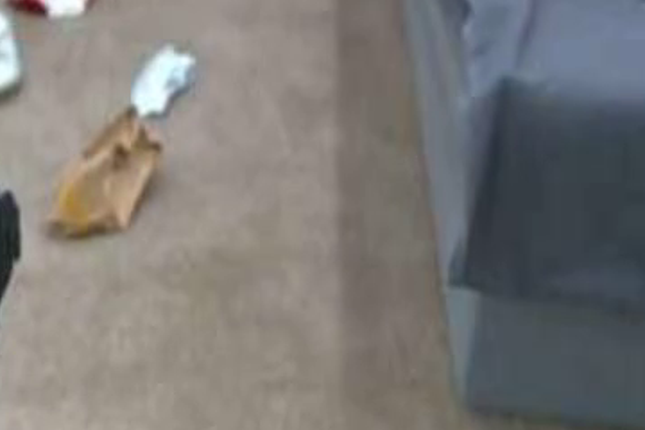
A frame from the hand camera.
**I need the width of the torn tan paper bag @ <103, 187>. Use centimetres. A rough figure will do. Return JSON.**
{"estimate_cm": 9}

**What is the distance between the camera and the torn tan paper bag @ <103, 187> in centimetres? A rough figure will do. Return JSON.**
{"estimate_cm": 107}

